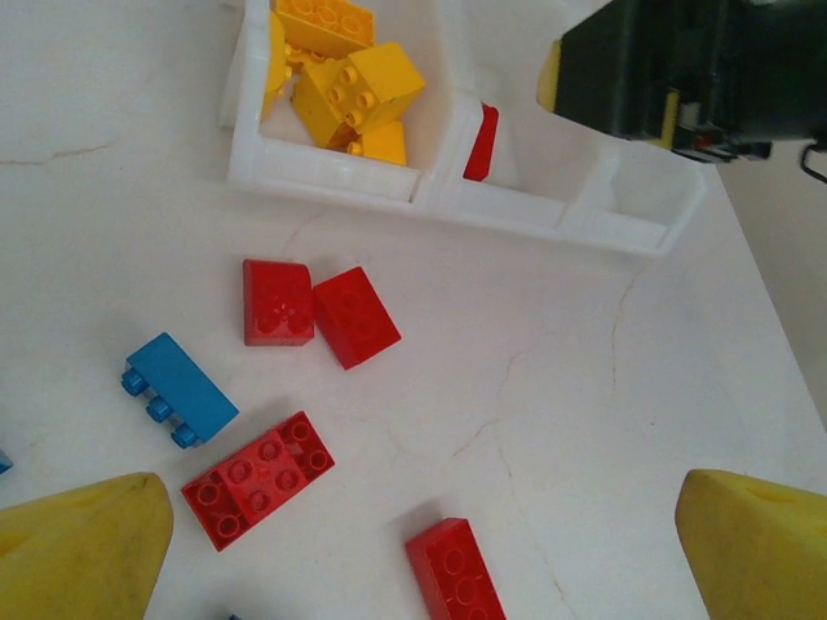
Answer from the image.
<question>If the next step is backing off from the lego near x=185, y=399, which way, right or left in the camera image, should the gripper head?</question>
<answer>right</answer>
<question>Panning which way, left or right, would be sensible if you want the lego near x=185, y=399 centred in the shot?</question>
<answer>left</answer>
